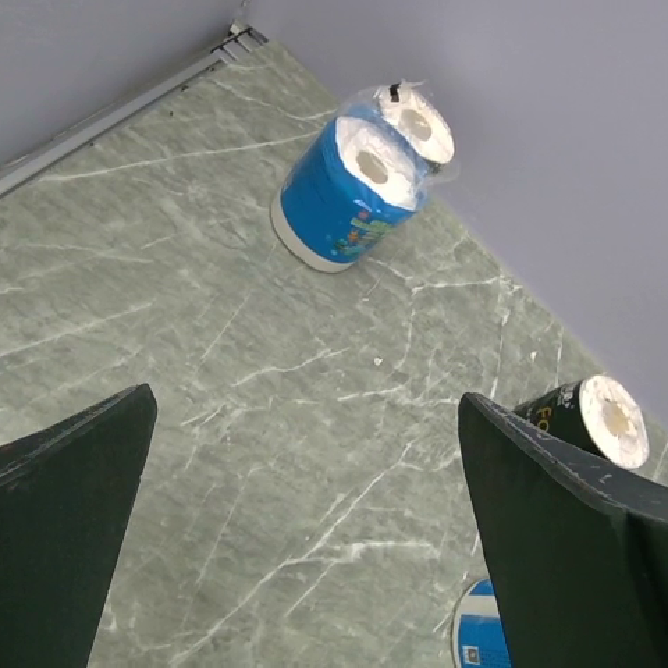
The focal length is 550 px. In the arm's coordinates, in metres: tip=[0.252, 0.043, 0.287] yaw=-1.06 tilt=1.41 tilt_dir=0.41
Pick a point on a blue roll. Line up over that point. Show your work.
Blue roll: at (350, 191)
Spot straight below the gripper: (92, 532)
Offset right in the picture ≈ 0.129 m
Offset up in the picture ≈ 0.274 m
Picture right, in the arm's axes = (cos(yaw), sin(yaw)) = (cos(-1.06), sin(-1.06)) = (0.489, -0.872)
Picture up, in the arm's axes = (-sin(yaw), cos(yaw)) = (0.872, 0.489)
Move = offset right · picture right + offset up · picture up = 0.129 · (0.489, -0.872) + 0.274 · (0.872, 0.489) = (0.302, 0.021) m
Target = tip + move = (0.252, 0.043) + (0.302, 0.021) = (0.554, 0.064) m
Distance to move = √(0.302² + 0.021²) = 0.303 m
Lined up before the move (within 0.02 m)? 0.303 ≥ 0.02, so no
